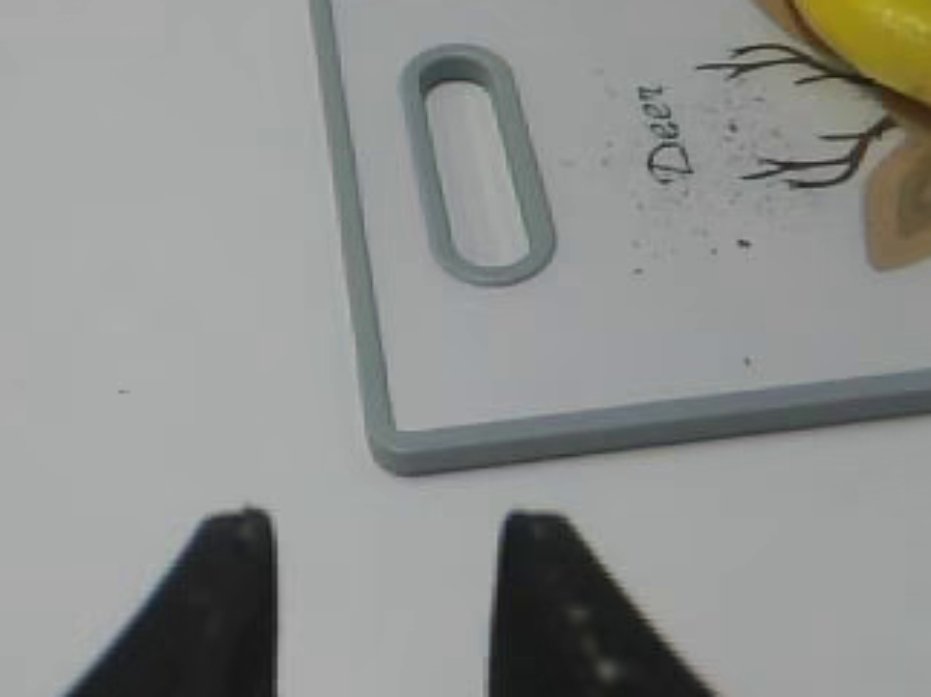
**Determine whether the board located at [727, 420] is positioned to the right of the gripper in the frame. Return JSON.**
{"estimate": true}

**Distance the end effector must still advance to draw even with the board located at [727, 420] in centimeters? Return JSON.**
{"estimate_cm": 26.4}

